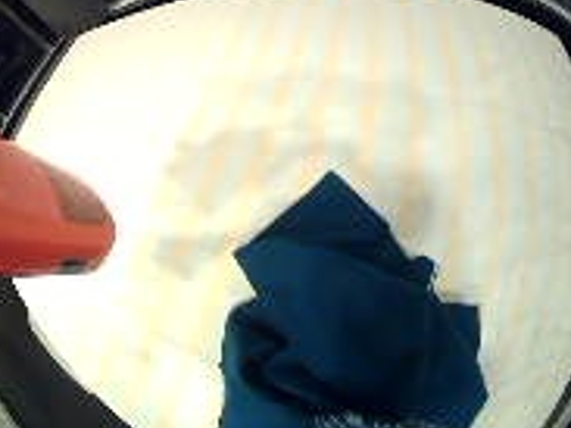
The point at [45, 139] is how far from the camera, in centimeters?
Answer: approx. 44.8 cm
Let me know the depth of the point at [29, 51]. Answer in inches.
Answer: approx. 60.4 in
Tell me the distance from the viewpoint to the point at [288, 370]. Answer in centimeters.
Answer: approx. 22.1 cm
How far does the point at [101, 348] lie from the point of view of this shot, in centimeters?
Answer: approx. 29.0 cm
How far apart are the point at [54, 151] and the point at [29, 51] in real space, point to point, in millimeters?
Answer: approx. 3812 mm
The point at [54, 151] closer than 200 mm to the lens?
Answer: no
